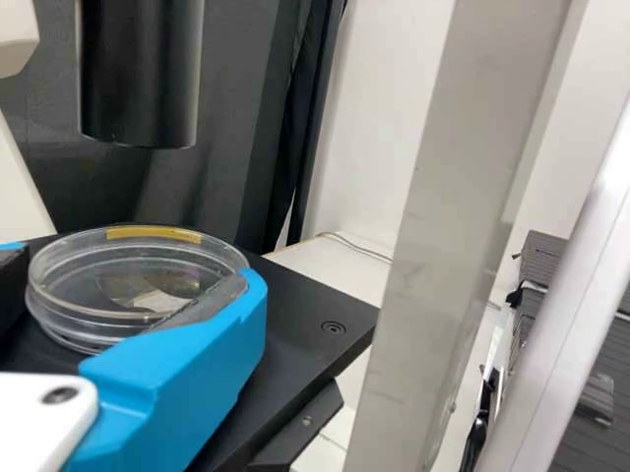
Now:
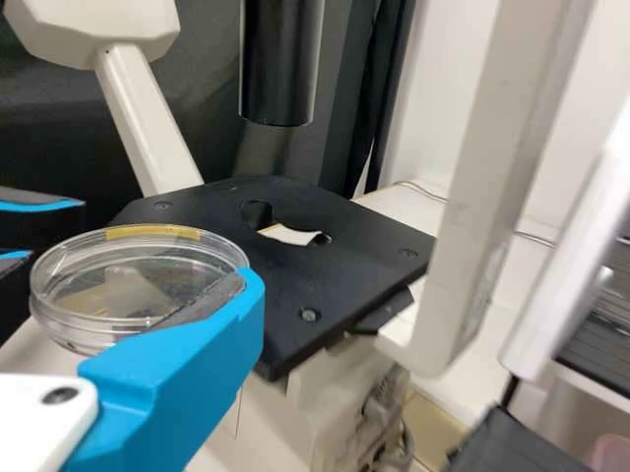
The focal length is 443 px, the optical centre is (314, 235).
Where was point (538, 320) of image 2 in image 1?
[557, 365]
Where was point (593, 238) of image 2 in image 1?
out of view
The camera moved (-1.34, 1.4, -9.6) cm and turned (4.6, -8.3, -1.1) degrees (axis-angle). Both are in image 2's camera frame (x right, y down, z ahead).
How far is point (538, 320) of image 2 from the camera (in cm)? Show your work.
Same point in image 1: (557, 365)
Lens distortion: small
With the camera's turn undone = (557, 365) rotated by (-4.6, 8.3, 1.1) degrees = (654, 426)
Shift in x = 654 − 538 = 116 px
Pixels from centre = 654 − 314 = 340 px
Depth = (focal length × move right − pixels from centre × move ahead) ÷ shift = (443 × (-1.34) − 340 × (-9.6)) ÷ 116 = (-593.62 − (-3264)) ÷ 116 = 2670.38 ÷ 116 = 23.0 cm
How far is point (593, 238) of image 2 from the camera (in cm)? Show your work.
Same point in image 1: out of view, so can't triangulate
Estimated depth ≈ 21.5 cm
